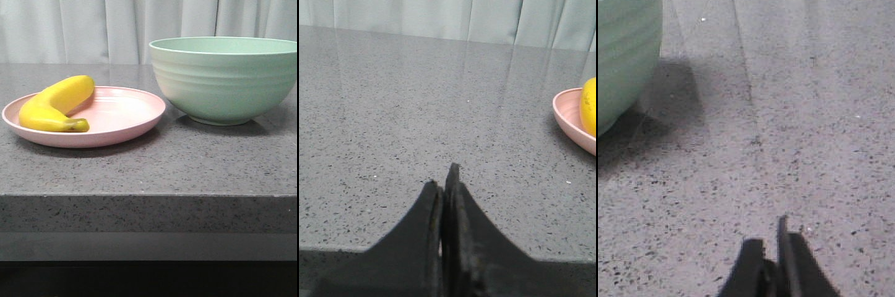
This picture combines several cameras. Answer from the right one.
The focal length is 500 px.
> Let me know the depth of pixel (723, 222). Roughly is fine.
around 25 cm
> Let me know the depth of pixel (731, 110). Roughly is fine.
around 35 cm
> Let me know the depth of pixel (851, 100). Roughly is fine.
around 34 cm
> Let me know the depth of pixel (760, 75). Roughly is fine.
around 40 cm
> Let me know the depth of pixel (889, 278). Roughly is fine.
around 20 cm
> Let me know the depth of pixel (715, 134). Roughly is fine.
around 33 cm
> For this image, determine the depth of pixel (802, 183). Roughly is fine.
around 26 cm
